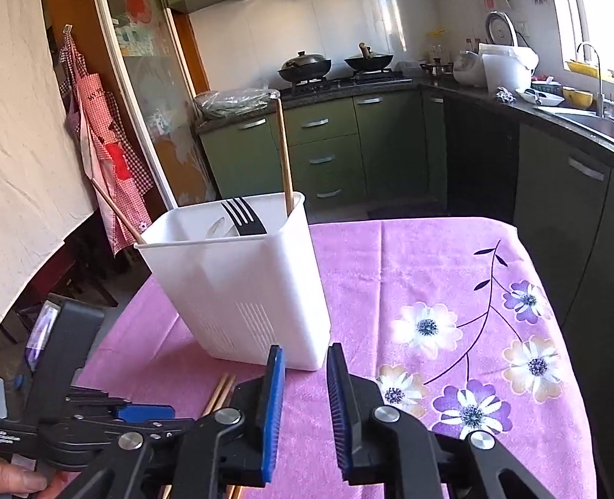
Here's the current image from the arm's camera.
Prompt: What distance separates point (154,443) from the camera in cm? Just the number.
Response: 6.4

Prompt: How much larger is the depth of point (294,184) than that of point (386,442) in cm? Just the number.
Response: 177.6

Prompt: Find the depth of point (394,136). Answer in cm. Just the number.
Response: 168.5

Prompt: Measure how far point (132,185) and point (219,359) are from each other. Answer in cm. Just the number.
Response: 110.3

Prompt: How far from the camera would you say point (219,359) is in cm? Just the number.
Response: 31.9

Prompt: Distance of point (132,185) from the lens in cm? Just the number.
Response: 114.0

Prompt: how far point (154,443) from point (294,184)
Answer in cm. Just the number.
Response: 183.2

